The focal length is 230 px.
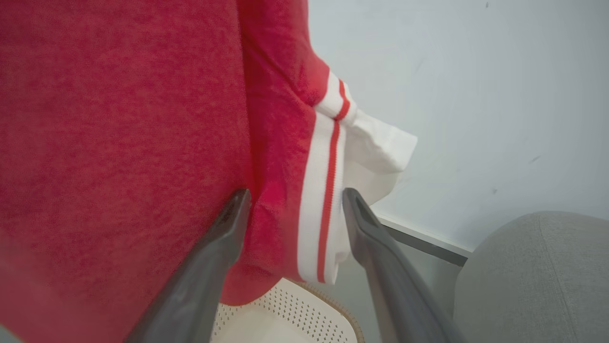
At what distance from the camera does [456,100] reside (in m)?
0.454

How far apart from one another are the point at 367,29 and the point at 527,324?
0.567 metres

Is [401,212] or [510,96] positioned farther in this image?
[401,212]

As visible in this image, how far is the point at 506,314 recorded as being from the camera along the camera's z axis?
1.009 feet

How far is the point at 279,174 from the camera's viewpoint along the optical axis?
10.7cm

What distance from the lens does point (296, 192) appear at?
10.5cm

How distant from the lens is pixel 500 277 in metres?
0.361

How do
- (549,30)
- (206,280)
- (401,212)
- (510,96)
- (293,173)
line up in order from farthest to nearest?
1. (401,212)
2. (510,96)
3. (549,30)
4. (293,173)
5. (206,280)

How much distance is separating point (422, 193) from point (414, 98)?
0.232 metres

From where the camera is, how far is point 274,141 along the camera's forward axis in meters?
0.104

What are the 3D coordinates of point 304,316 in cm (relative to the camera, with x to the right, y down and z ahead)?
(-0.1, 26.0, 46.8)

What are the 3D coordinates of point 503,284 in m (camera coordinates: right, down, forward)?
(0.310, 0.150, 0.346)

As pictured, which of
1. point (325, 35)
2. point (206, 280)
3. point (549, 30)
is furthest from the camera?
point (325, 35)

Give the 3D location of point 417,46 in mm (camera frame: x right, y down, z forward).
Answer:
(223, -283, 447)

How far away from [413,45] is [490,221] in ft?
1.399

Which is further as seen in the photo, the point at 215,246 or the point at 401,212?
the point at 401,212

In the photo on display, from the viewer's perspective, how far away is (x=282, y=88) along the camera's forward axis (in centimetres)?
9.4

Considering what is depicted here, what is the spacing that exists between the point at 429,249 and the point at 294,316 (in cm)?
41.1

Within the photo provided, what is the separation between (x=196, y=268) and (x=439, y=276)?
680 millimetres

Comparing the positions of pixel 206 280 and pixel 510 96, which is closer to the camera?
pixel 206 280

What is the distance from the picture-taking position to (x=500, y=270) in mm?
367

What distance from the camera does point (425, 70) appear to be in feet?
1.507

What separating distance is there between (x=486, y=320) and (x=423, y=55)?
48.8 cm
